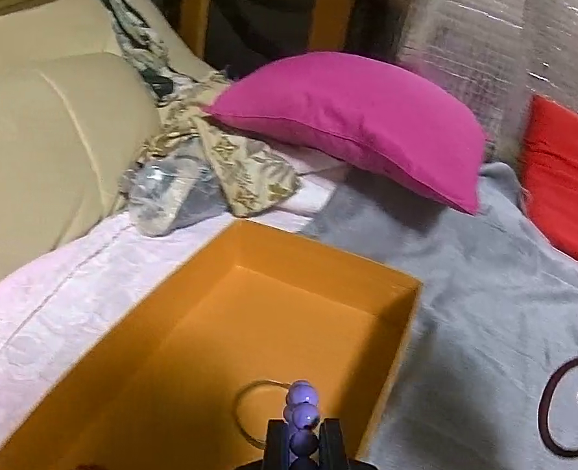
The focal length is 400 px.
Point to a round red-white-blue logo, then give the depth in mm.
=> I'd need a view that shows the round red-white-blue logo, and this one doesn't.
Give me the depth of the pink pillow @ (357, 117). Reply in plain English.
=> The pink pillow @ (357, 117) sits 497 millimeters from the camera.
Estimate depth: the orange box @ (329, 272). Reply in plain English.
=> Measured from the camera, the orange box @ (329, 272) is 392 millimeters away.
Is the surface at (426, 322) nearer to the point the photo was taken from than the surface at (157, 371)?
=> No
What is the distance between the camera and the surface at (74, 235)? Reply in plain English.
=> The camera depth at the surface at (74, 235) is 474 millimeters.
